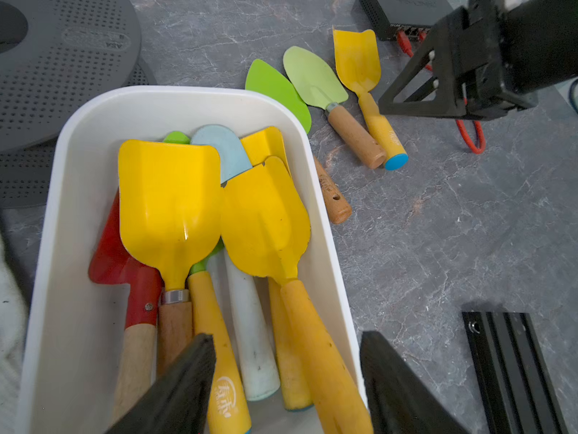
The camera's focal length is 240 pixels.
[INFO] the spot at x=523, y=200 distance from viewpoint (centimeters): 33.1
[INFO] the spot at x=399, y=215 distance to camera (centimeters): 27.1
[INFO] more distant of the spot at x=199, y=68 / the spot at x=17, y=58: spot at x=199, y=68
